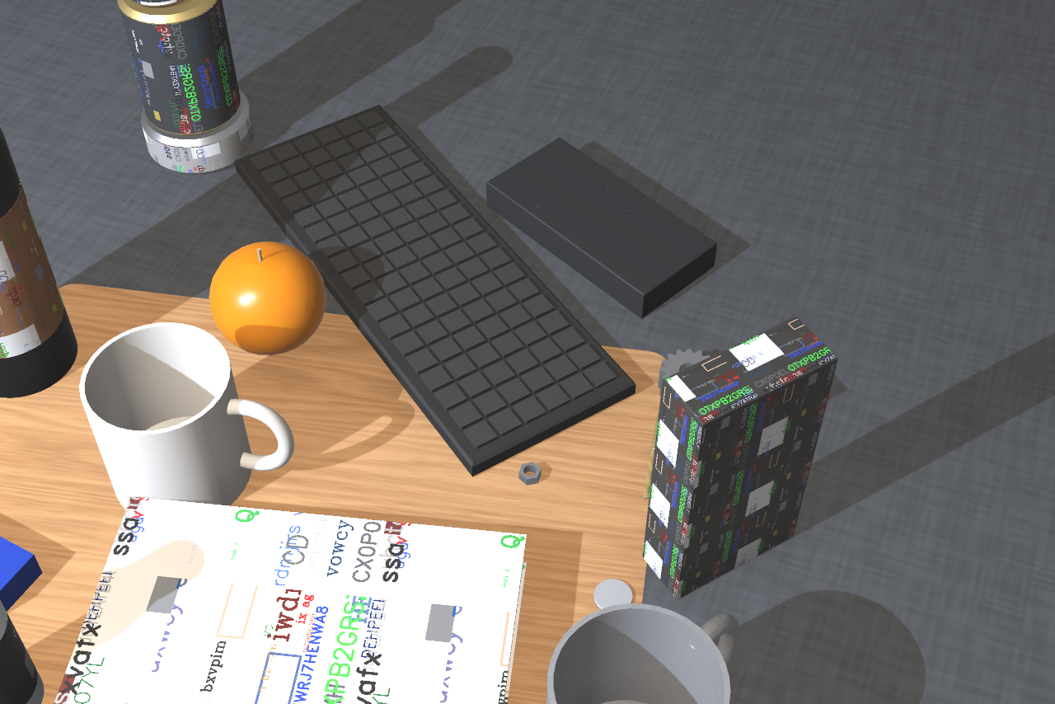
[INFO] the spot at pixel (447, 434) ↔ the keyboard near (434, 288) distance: 13 cm
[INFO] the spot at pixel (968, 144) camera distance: 113 cm
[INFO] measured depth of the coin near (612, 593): 85 cm
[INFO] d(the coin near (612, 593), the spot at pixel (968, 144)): 52 cm
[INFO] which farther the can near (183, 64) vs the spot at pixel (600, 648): The can near (183, 64)
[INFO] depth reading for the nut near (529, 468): 91 cm
